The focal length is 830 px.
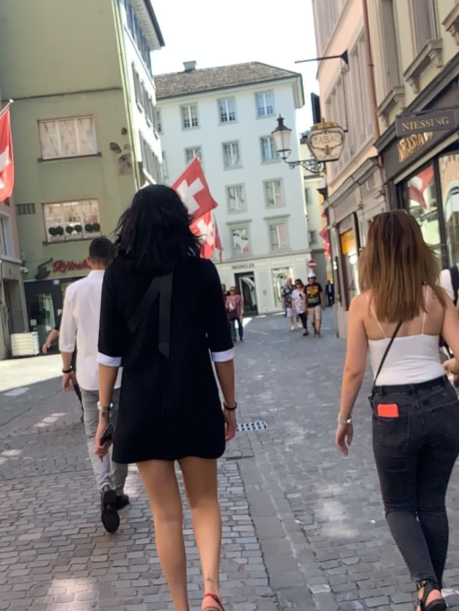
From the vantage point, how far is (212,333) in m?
3.02

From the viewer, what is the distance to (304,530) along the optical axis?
442cm

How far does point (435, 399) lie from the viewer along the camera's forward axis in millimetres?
3052

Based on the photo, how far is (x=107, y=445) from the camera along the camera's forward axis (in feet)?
10.1

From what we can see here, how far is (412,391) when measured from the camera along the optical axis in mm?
3052

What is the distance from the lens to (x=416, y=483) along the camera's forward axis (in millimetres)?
3100

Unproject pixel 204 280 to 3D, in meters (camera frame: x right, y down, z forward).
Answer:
(-0.09, -0.09, 2.99)

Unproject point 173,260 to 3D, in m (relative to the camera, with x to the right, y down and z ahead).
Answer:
(-0.20, -0.16, 2.93)

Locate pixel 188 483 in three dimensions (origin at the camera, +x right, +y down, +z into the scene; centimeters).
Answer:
(-15, 67, 307)

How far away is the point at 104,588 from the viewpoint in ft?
12.2

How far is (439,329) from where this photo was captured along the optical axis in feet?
10.1

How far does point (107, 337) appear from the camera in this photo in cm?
299

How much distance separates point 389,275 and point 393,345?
26 cm
